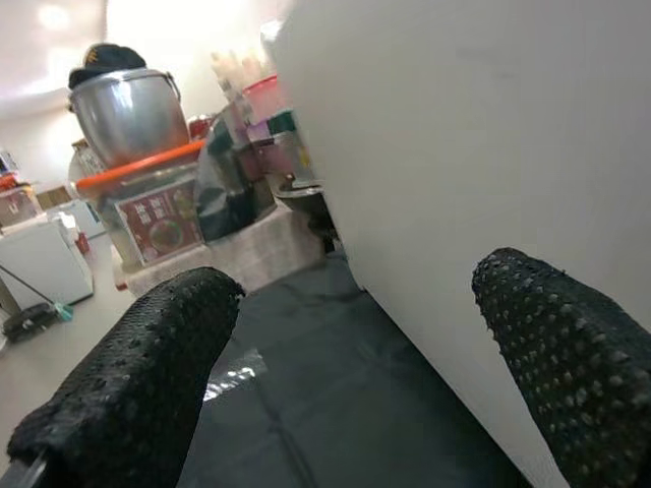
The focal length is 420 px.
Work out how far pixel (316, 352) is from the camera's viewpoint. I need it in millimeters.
About 519 millimetres.
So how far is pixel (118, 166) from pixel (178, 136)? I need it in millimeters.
About 189 millimetres.
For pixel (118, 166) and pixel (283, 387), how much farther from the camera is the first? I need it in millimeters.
About 720 millimetres.
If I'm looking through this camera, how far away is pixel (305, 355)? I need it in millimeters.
About 519 millimetres.
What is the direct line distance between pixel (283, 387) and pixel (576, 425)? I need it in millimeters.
About 436 millimetres.
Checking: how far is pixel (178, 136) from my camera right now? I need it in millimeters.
About 1239 millimetres.
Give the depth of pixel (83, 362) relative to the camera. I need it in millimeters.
About 63 millimetres.
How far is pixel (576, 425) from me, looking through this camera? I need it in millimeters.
About 67 millimetres.
